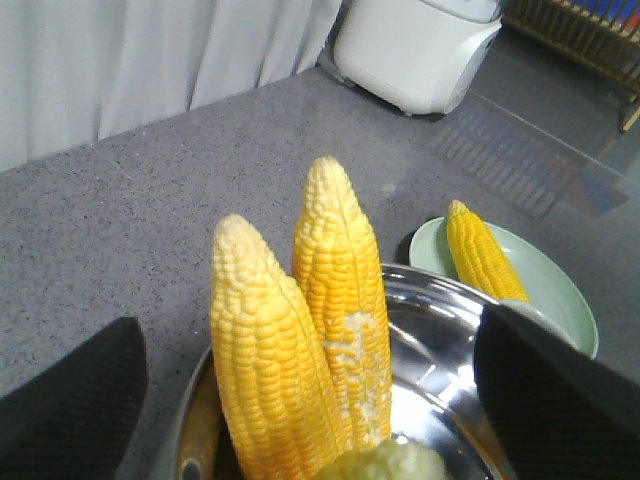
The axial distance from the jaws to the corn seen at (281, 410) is 5 cm.
